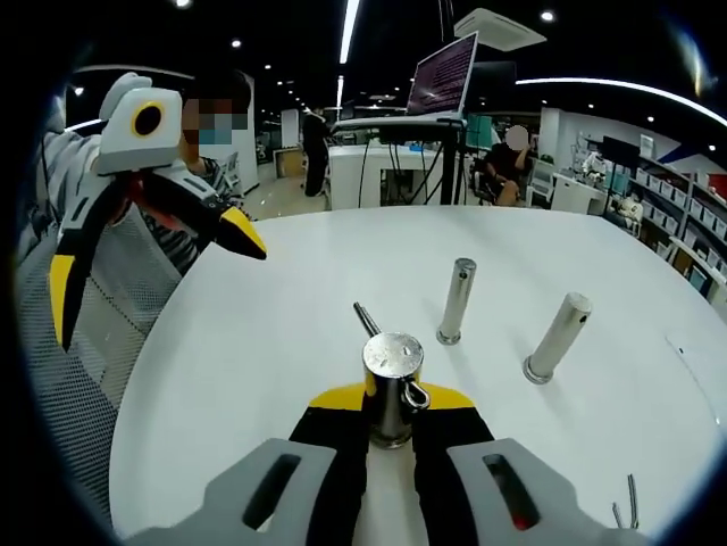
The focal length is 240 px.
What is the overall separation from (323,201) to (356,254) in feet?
10.504

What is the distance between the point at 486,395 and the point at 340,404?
94 millimetres

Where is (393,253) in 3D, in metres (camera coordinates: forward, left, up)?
(0.283, -0.018, 0.030)

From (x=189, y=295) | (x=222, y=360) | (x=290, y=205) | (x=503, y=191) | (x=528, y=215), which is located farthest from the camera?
(x=290, y=205)

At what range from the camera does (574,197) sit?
86.82 inches

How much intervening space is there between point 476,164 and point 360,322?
240.5 centimetres

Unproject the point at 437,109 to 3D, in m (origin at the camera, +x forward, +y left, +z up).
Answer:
(0.445, -0.137, 0.388)

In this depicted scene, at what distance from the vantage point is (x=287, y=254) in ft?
0.921

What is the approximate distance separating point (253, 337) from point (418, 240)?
0.762 feet

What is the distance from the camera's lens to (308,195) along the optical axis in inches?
135.64

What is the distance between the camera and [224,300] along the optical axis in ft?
0.665

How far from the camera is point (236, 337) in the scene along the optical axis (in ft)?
0.540

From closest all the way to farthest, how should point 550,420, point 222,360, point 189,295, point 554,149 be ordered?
point 550,420 < point 222,360 < point 189,295 < point 554,149

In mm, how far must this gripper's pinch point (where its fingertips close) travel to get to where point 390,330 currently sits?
58

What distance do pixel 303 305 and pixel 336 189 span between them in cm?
181.0

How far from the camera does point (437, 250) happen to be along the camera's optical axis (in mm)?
291

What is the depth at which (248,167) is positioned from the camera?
11.924 ft

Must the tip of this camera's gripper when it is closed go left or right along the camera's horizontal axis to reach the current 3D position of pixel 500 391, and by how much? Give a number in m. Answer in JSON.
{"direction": "right", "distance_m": 0.074}

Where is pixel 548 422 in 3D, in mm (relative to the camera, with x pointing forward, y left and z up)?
(102, -106, -90)

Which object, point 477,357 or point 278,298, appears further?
point 278,298

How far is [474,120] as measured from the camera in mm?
1372

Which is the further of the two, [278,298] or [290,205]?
[290,205]

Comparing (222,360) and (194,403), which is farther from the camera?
(222,360)

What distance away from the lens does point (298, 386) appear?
13.4 centimetres

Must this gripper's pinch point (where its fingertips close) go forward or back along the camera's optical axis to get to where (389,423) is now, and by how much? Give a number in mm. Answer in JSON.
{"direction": "back", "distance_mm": 35}

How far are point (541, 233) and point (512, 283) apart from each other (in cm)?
22.5

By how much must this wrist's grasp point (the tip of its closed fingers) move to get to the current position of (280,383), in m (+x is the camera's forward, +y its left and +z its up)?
(0.009, 0.067, -0.006)
